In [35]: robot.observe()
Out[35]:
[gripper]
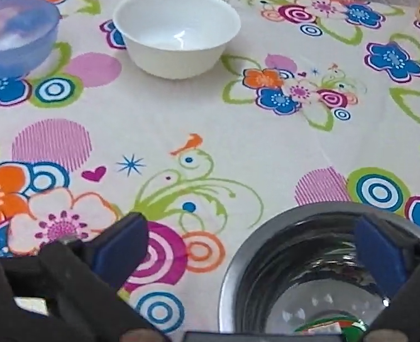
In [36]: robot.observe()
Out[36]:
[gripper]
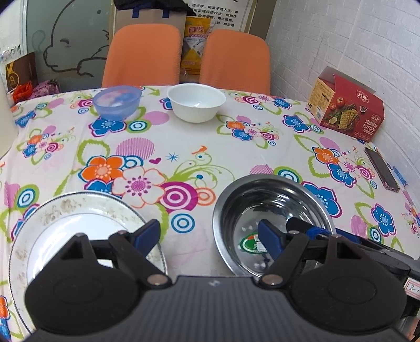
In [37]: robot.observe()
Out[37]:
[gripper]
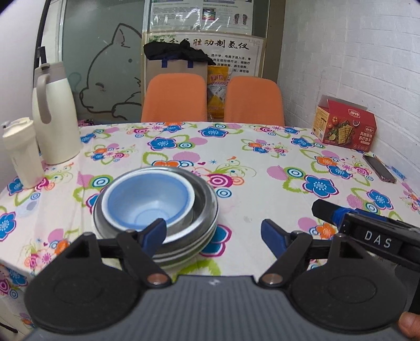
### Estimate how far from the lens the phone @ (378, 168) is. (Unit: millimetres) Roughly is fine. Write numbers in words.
four hundred seventy-nine millimetres

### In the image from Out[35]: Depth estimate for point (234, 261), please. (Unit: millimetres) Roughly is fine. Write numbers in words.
two hundred ten millimetres

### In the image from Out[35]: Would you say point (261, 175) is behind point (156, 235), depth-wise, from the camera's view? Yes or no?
yes

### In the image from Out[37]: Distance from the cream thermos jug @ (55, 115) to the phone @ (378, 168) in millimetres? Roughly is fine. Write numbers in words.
nine hundred forty-one millimetres

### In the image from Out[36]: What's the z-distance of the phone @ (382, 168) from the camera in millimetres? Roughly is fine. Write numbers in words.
four hundred three millimetres

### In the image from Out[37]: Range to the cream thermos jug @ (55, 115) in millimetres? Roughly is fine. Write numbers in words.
three hundred thirty millimetres

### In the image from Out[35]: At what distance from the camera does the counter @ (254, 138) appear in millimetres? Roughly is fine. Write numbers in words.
three hundred thirty-four millimetres

